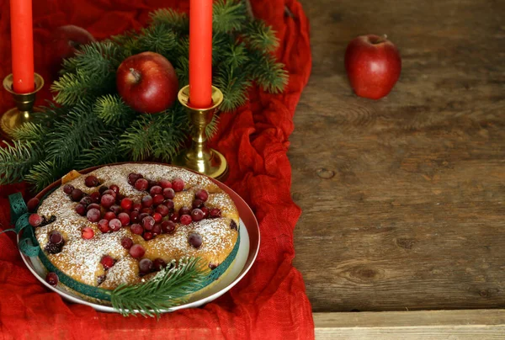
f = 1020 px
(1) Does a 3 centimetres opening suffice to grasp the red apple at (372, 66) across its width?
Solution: no
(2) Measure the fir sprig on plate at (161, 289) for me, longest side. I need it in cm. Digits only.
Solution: 9
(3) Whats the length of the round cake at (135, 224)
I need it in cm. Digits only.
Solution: 20
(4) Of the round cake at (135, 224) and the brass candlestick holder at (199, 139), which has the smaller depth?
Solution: round cake
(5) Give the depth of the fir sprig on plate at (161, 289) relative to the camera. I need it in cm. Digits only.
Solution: 96
